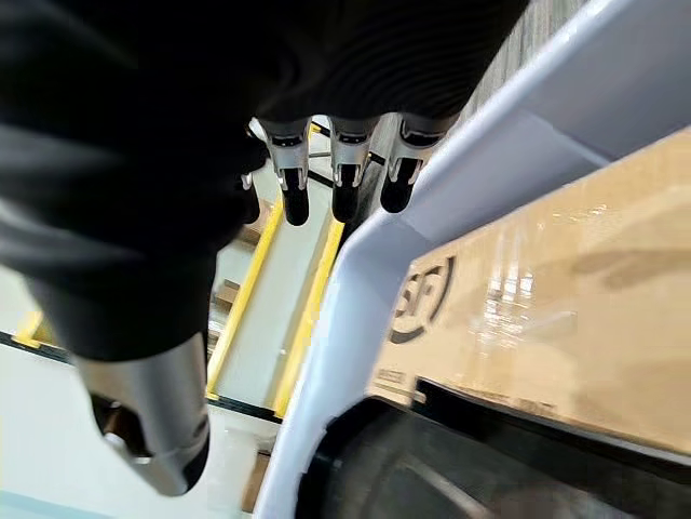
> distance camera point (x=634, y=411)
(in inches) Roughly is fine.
4 in
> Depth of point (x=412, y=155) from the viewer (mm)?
119 mm
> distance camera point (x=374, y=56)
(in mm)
58 mm
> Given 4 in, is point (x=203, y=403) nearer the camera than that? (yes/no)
Yes
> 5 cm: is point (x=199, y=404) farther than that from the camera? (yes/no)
Yes
